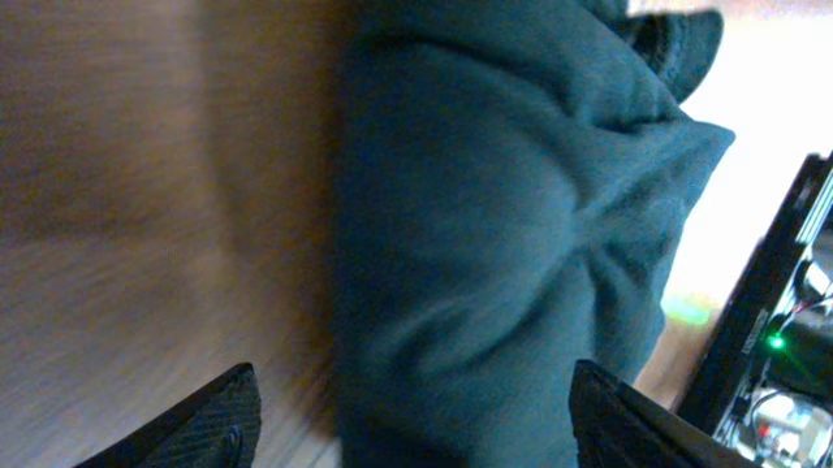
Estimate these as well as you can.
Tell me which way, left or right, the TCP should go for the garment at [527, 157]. Right, no doubt.
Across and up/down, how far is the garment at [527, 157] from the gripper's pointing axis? Go 3.0 centimetres right and 4.1 centimetres up.
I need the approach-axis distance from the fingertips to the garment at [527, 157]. About 3.9 centimetres.
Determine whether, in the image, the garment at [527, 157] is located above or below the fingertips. The garment at [527, 157] appears above the fingertips in the image.
